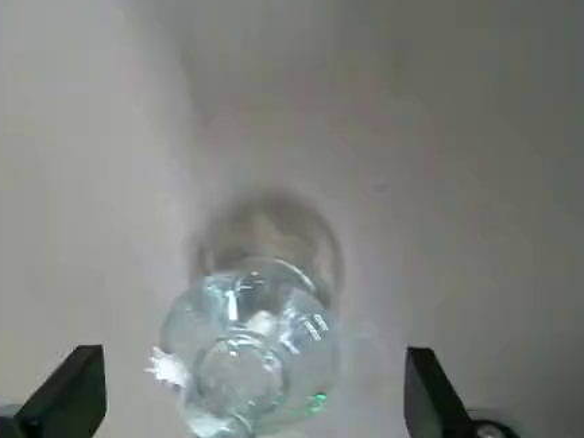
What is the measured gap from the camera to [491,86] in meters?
0.229

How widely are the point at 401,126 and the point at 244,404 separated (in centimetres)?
13.7

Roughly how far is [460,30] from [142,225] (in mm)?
178

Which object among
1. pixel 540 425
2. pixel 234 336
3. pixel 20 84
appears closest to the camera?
pixel 234 336

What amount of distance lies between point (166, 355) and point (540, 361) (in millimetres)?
185

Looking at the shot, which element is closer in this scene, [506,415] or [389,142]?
[389,142]

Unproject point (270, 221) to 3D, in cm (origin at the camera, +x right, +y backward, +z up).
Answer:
(-1.1, -26.0, -0.1)

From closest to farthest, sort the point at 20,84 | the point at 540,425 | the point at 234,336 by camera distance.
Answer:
the point at 234,336
the point at 20,84
the point at 540,425

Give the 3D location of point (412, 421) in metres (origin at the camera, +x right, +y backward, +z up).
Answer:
(0.030, -0.134, -0.050)

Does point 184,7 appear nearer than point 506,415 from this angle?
Yes

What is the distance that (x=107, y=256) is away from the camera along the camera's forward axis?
0.275 metres

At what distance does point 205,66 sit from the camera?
0.238 m

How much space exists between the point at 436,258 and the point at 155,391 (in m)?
0.172

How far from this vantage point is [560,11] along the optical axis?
216 mm

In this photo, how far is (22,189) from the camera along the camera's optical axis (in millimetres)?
268

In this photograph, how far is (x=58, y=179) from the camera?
0.264m

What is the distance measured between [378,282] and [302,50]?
119 mm

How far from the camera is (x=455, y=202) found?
248 millimetres

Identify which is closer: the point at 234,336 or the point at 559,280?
the point at 234,336

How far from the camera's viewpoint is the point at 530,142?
0.235 metres

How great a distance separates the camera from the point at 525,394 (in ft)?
0.910

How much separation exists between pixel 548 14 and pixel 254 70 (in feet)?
0.424

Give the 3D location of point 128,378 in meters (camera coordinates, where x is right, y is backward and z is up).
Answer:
(-0.092, -0.299, -0.090)
